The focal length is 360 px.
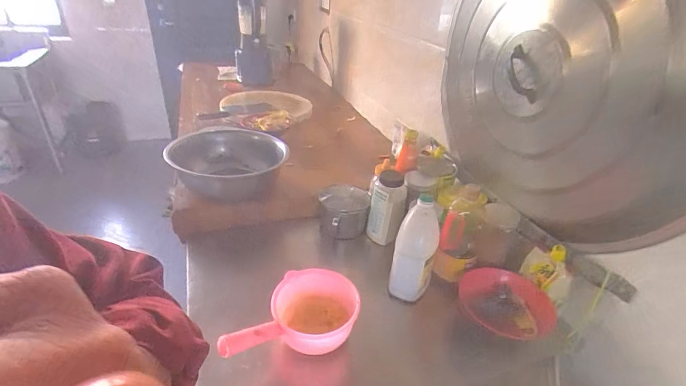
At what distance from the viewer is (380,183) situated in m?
0.93

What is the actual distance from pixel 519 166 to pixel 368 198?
40.1cm

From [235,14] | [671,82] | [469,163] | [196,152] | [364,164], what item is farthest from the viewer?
[235,14]

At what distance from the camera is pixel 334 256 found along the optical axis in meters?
1.05

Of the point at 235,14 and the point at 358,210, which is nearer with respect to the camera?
the point at 358,210

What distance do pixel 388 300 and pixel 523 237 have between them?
1.125ft

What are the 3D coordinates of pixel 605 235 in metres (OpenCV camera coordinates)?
(0.515, 0.084, 0.711)

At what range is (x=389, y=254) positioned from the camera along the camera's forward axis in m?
0.98

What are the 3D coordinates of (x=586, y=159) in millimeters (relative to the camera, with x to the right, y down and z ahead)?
(464, -64, 692)

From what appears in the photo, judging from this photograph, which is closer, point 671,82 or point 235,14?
point 671,82

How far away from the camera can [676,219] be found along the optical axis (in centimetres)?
59.9

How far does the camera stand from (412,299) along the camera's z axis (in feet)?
2.70

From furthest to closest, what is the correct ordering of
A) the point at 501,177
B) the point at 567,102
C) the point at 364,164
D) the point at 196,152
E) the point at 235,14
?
the point at 235,14 > the point at 364,164 > the point at 196,152 > the point at 501,177 > the point at 567,102

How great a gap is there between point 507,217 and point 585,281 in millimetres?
200

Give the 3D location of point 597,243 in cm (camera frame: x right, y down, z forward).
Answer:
(51.1, 10.2, 72.7)

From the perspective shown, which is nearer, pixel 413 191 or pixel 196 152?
pixel 413 191

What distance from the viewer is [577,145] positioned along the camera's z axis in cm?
69.4

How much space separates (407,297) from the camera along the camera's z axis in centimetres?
82.5

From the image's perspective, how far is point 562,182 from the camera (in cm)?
74.7

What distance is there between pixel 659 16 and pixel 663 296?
0.47 metres

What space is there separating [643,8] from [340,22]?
1480 mm

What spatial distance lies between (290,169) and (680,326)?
103.9cm

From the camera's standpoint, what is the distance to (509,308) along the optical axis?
0.77 meters
